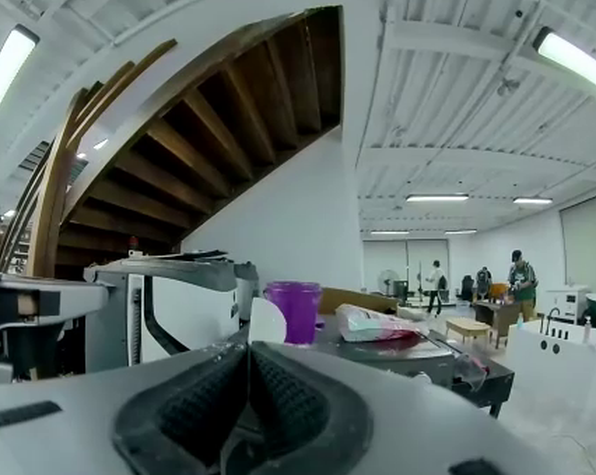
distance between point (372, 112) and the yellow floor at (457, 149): Not visible.
plain white wall (x, y): (307, 234)
distance from camera to point (169, 354): 2 feet.
